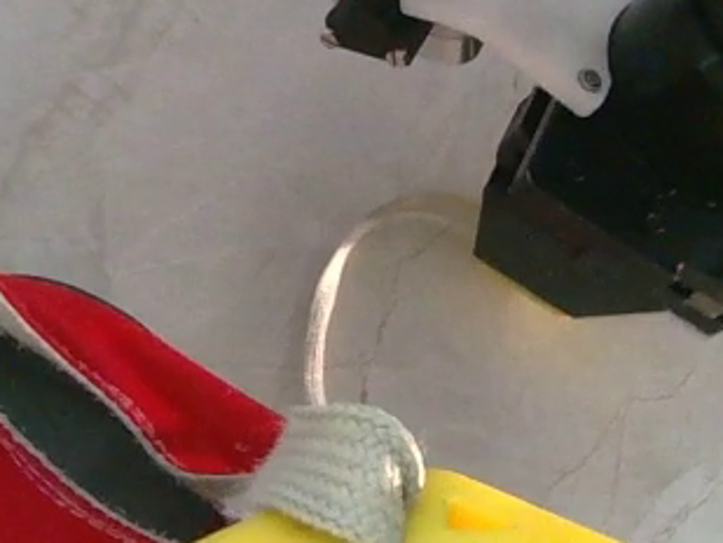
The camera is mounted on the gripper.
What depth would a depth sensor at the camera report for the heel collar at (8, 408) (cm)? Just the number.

19.2

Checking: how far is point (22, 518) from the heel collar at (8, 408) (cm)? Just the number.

2.2

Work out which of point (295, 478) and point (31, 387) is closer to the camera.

point (295, 478)

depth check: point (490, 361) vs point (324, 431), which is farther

point (490, 361)

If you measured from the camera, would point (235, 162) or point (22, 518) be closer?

point (22, 518)

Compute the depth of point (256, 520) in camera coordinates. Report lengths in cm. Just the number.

8.2

